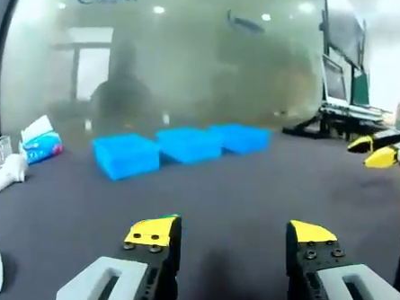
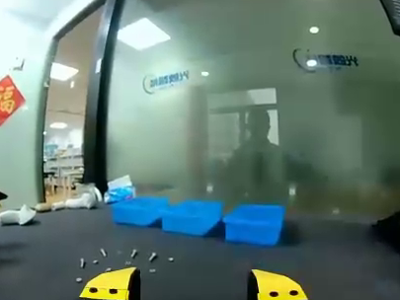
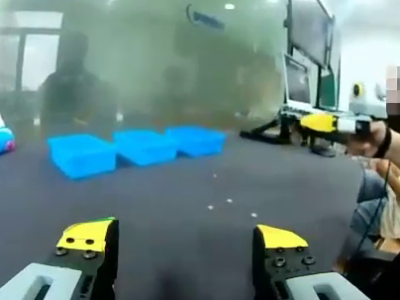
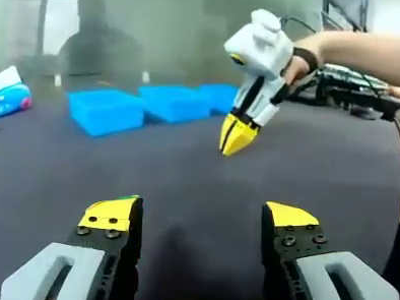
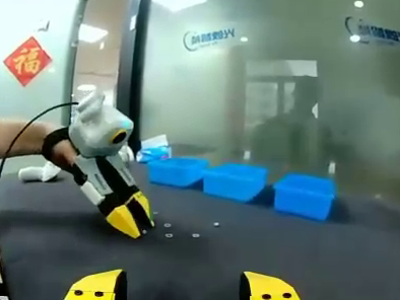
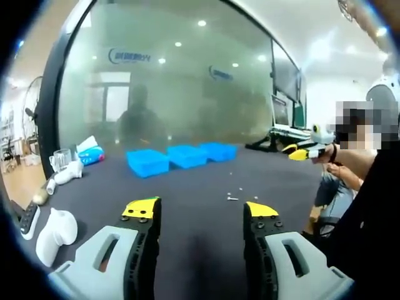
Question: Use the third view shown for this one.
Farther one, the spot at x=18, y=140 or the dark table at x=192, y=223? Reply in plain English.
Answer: the spot at x=18, y=140

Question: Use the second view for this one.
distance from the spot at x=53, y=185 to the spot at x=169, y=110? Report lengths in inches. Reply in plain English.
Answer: Looks like 56.5 inches.

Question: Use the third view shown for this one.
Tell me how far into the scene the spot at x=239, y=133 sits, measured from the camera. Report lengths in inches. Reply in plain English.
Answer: 40.0 inches.

